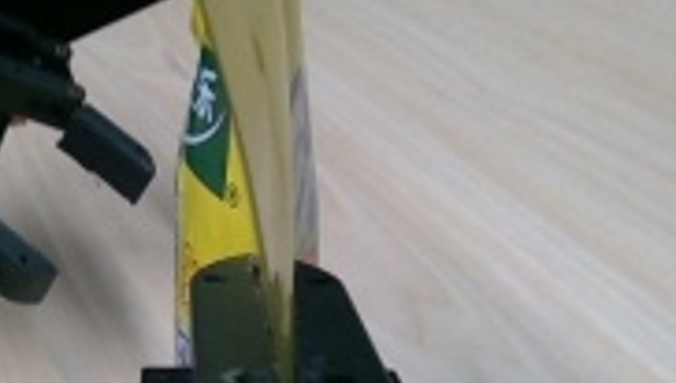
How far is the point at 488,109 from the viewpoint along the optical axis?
16.57 inches

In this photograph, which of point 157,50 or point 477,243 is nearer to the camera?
point 477,243

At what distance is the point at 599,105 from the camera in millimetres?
411

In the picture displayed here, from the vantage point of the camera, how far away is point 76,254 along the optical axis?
0.379 m

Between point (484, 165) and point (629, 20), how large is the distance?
0.437 ft

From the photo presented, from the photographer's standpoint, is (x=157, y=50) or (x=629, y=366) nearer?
(x=629, y=366)

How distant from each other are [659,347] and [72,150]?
0.752 feet

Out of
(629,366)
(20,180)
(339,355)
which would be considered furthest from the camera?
(20,180)

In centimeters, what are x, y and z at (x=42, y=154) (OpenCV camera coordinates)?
(-17.0, -2.2, 44.8)

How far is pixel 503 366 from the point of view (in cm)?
30.5

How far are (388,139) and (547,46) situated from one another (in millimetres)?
104

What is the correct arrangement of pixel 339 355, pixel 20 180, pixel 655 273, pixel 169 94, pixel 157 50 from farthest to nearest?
1. pixel 157 50
2. pixel 169 94
3. pixel 20 180
4. pixel 655 273
5. pixel 339 355

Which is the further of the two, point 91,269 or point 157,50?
point 157,50

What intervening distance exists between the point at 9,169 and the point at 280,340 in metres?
0.402

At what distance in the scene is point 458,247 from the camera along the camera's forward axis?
1.157 ft

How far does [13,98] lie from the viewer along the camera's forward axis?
0.306 m

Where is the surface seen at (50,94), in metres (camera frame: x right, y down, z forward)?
(-0.113, -0.039, 0.308)

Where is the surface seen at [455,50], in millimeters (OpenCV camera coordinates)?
(60, -75, 465)

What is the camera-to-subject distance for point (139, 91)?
482 mm

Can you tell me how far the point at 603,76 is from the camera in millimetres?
429

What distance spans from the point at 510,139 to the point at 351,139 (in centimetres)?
7.5

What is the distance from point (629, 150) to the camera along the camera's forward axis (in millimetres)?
385

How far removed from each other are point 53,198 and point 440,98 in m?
0.207
